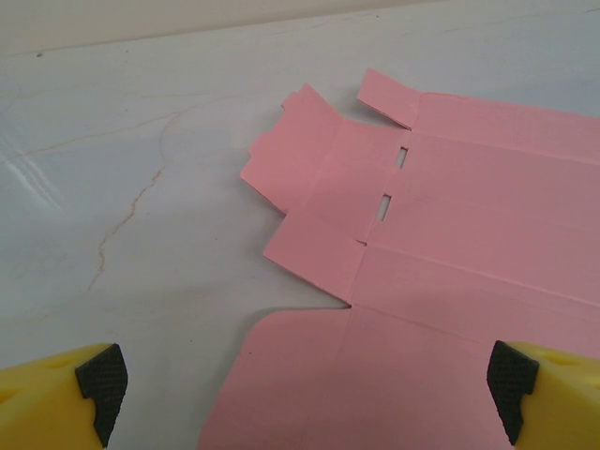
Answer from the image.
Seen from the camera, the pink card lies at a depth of 188 mm.
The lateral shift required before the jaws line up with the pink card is 90 mm to the right.
